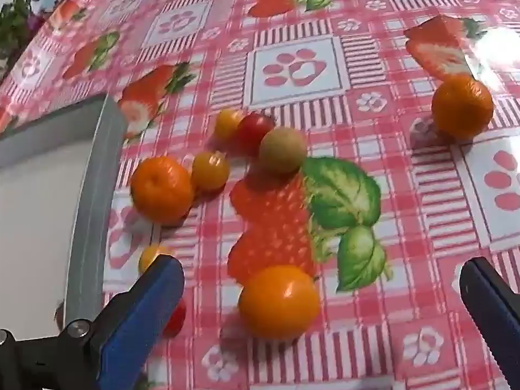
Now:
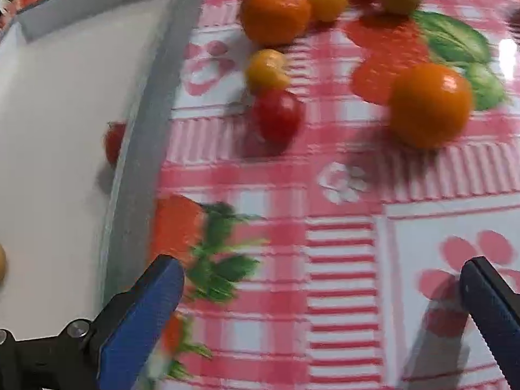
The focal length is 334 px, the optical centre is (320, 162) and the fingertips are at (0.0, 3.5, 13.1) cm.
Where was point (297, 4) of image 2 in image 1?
[175, 189]
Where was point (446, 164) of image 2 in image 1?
[305, 351]
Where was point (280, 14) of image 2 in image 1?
[160, 203]
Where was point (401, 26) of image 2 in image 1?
[287, 186]
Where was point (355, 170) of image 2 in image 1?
[229, 354]
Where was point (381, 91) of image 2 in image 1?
[255, 275]
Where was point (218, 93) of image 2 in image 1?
[132, 268]
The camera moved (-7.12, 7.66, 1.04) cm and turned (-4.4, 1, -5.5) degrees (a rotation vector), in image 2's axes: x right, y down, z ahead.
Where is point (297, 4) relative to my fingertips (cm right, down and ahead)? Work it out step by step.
Same point in image 1: (175, 189)
Lens distortion: too large to triangulate
Depth ≈ 15.9 cm
Right of the camera ≈ -1.2 cm
Down from the camera ≈ -8.2 cm
From the fingertips = (right, down, depth) - fingertips = (-1.2, -8.2, 15.9) - (0.0, 3.5, 13.1) = (-1.2, -11.7, 2.8) cm
Would closing now pinch that exact spot? no
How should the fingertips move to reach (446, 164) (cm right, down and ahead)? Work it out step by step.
Same point in image 1: (305, 351)
Lens distortion: large, but it has little effect on this depth
Without the rotation = (305, 351) rotated by (4.4, -1, 5.5) degrees = (284, 316)
Disparity in x = 284 - 446 = -162 px
Pixels from centre = 284 - 320 = -36 px
Depth = (focal length · move right - pixels from centre · move ahead) / disparity = (334 · (-7.12) - (-36) · 1.04) / (-162) = (-2378.08 - (-37.44)) / (-162) = -2340.64 / (-162) = 14.4 cm
Right of the camera ≈ 5.7 cm
Down from the camera ≈ 0.1 cm
From the fingertips = (right, down, depth) - fingertips = (5.7, 0.1, 14.4) - (0.0, 3.5, 13.1) = (5.7, -3.4, 1.3) cm
Would closing now pinch that exact spot? no
